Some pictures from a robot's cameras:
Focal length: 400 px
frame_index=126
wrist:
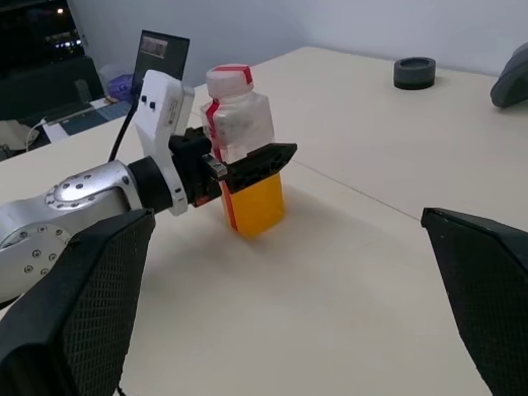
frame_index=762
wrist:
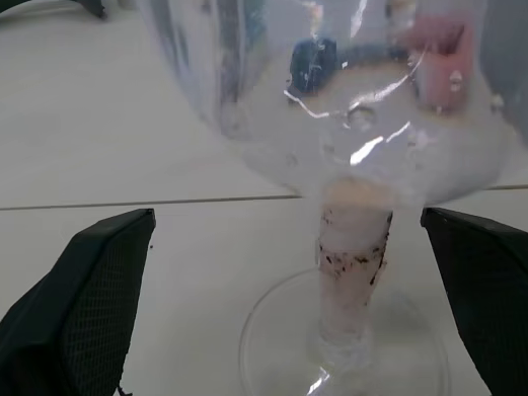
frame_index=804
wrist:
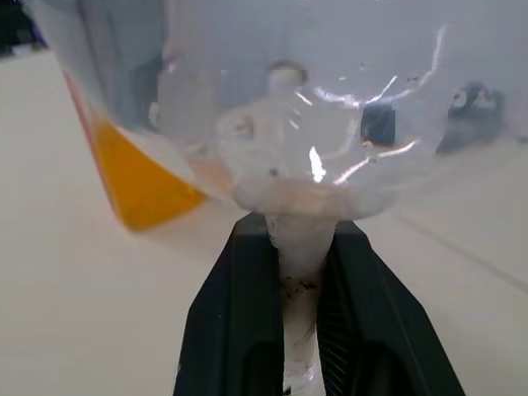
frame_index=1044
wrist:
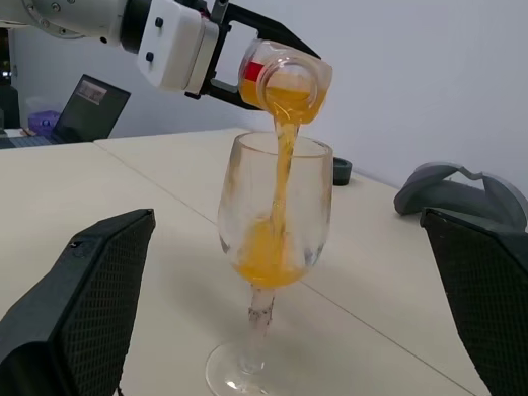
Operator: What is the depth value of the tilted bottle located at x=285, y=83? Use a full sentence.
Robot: Looking through the camera, the tilted bottle located at x=285, y=83 is about 23.4 cm away.
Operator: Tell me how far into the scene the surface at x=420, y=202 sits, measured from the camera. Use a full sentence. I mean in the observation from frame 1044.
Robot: From where the picture was taken, the surface at x=420, y=202 is about 59.1 cm away.
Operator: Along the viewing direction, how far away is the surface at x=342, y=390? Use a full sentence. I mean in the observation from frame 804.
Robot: The distance from the camera to the surface at x=342, y=390 is 6.7 cm.
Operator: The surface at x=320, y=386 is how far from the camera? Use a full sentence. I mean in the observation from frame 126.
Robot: The surface at x=320, y=386 has a depth from the camera of 25.8 cm.
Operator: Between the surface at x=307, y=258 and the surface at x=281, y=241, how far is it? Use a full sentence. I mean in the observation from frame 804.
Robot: The 3D distance between the surface at x=281, y=241 and the surface at x=307, y=258 comes to 0.6 cm.
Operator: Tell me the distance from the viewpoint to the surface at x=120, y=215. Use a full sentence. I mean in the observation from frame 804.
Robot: Seen from the camera, the surface at x=120, y=215 lies at a depth of 22.8 cm.
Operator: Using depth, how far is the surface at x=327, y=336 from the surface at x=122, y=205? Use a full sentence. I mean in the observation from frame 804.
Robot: A straight line from the surface at x=327, y=336 to the surface at x=122, y=205 would be 17.6 cm long.
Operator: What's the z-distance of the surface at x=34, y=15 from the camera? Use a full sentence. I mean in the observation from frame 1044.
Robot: The surface at x=34, y=15 sits 24.6 cm from the camera.
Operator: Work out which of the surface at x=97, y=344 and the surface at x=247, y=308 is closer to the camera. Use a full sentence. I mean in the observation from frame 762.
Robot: Checking the surface at x=97, y=344 against the surface at x=247, y=308, the one with less depth is the surface at x=97, y=344.
